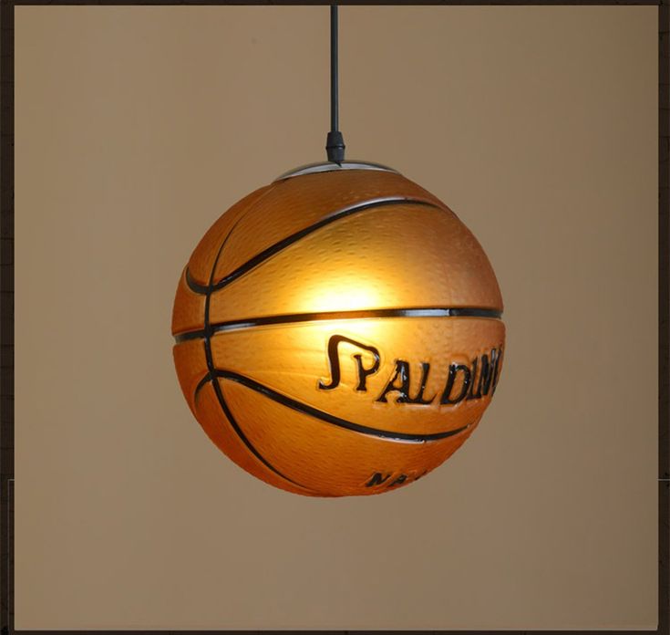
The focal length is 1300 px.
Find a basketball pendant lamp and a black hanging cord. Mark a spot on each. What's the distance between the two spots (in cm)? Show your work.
Basketball pendant lamp: at (340, 327), depth ≈ 91.2 cm
Black hanging cord: at (335, 132), depth ≈ 105.1 cm
Gap across the image ≈ 15.7 cm
Depth gap = 105.1 - 91.2 = 13.9 cm
Distance = √(gap across the image² + depth gap²) = √(15.7² + 13.9²) = 21.0 cm
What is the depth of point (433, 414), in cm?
93.8
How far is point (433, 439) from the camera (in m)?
0.953
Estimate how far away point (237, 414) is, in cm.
94.9
